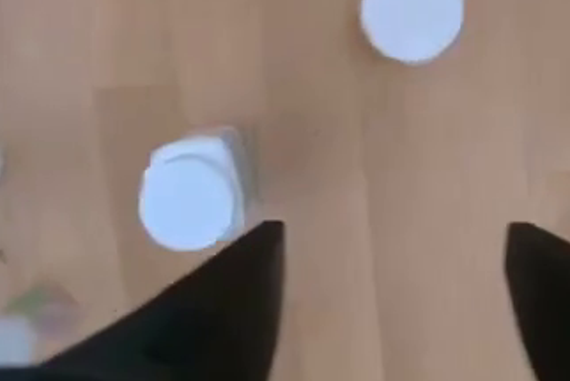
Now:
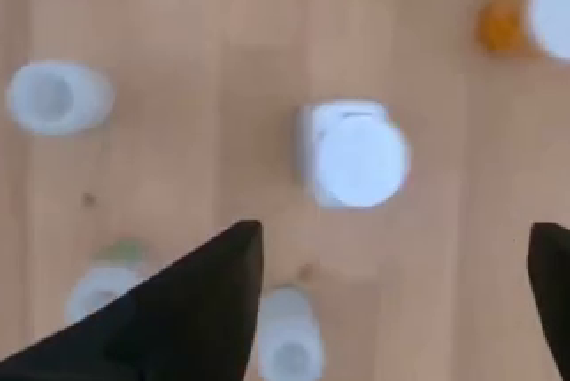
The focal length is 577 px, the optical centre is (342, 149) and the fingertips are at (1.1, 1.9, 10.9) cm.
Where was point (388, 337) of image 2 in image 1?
[314, 352]
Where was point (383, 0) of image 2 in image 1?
[248, 17]
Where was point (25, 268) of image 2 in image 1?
out of view
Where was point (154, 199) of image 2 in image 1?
[61, 244]
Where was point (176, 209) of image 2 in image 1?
[82, 251]
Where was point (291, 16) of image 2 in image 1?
[157, 50]
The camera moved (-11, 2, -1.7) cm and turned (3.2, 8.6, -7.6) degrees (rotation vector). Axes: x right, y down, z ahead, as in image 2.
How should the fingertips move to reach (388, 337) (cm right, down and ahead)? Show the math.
In image 1: (314, 352)
Lens distortion: small
Corrected for the turn = (314, 352) rotated by (-3.2, -8.6, 7.6) degrees = (194, 382)
Shift in x = 194 − 388 = -194 px
Pixels from centre = 194 − 342 = -148 px
Depth = (focal length × move right − pixels from centre × move ahead) ÷ shift = (577 × (-11) − (-148) × (-1.7)) ÷ (-194) = (-6347 − 251.6) ÷ (-194) = -6598.6 ÷ (-194) = 34.0 cm
Right of the camera = (x − centre x) × depth ÷ focal length = (388 − 342) × 34.0 ÷ 577 = 2.7 cm
Down from the camera = (y − centre y) × depth ÷ focal length = (337 − 149) × 34.0 ÷ 577 = 11.1 cm
From the fingertips = (right, down, depth) − fingertips = (2.7, 11.1, 34.0) − (1.1, 1.9, 10.9) = (1.6, 9.2, 23.1) cm
Between the fingers? no
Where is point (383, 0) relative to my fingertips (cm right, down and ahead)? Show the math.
In image 1: (248, 17)
Lens distortion: small
Corrected for the turn = (248, 17) rotated by (-3.2, -8.6, 7.6) degrees = (175, 29)
Shift in x = 175 − 383 = -208 px
Pixels from centre = 175 − 342 = -167 px
Depth = (focal length × move right − pixels from centre × move ahead) ÷ shift = (577 × (-11) − (-167) × (-1.7)) ÷ (-208) = (-6347 − 283.9) ÷ (-208) = -6630.9 ÷ (-208) = 31.9 cm
Right of the camera = (x − centre x) × depth ÷ focal length = (383 − 342) × 31.9 ÷ 577 = 2.3 cm
Down from the camera = (y − centre y) × depth ÷ focal length = (0 − 149) × 31.9 ÷ 577 = -8.2 cm
From the fingertips = (right, down, depth) − fingertips = (2.3, -8.2, 31.9) − (1.1, 1.9, 10.9) = (1.2, -10.1, 21.0) cm
Between the fingers? no
